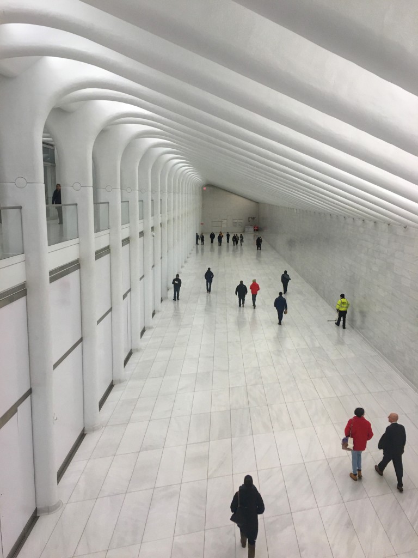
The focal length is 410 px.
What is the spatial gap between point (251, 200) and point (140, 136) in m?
34.4

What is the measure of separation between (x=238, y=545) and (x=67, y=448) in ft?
9.59

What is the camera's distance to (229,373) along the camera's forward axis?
30.3ft

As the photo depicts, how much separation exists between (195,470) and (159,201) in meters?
9.67

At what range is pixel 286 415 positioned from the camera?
24.4ft

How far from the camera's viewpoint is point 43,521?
504 cm

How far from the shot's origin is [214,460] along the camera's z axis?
6.17 meters

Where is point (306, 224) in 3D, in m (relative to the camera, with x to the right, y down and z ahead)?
(4.54, -2.55, 18.98)

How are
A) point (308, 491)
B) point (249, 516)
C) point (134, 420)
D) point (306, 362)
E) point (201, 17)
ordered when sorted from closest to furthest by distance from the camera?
point (201, 17) → point (249, 516) → point (308, 491) → point (134, 420) → point (306, 362)

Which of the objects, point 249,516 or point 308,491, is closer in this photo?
point 249,516

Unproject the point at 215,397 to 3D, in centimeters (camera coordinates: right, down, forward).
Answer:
(14, 236, 810)

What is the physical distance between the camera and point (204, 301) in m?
15.6

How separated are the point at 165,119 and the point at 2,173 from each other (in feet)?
12.8

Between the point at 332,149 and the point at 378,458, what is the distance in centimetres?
465

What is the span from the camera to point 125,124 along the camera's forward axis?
862 cm

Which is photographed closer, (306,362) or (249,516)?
(249,516)

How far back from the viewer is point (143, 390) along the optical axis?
27.7 ft

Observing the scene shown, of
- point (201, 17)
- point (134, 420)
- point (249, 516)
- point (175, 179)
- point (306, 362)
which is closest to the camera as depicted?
point (201, 17)

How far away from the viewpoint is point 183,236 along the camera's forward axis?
22609 millimetres

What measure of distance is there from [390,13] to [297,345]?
31.7ft

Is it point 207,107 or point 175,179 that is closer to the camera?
point 207,107

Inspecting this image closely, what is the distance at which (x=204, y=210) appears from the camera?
42188 millimetres

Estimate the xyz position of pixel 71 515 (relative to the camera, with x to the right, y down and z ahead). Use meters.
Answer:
(-1.73, 2.99, 5.13)
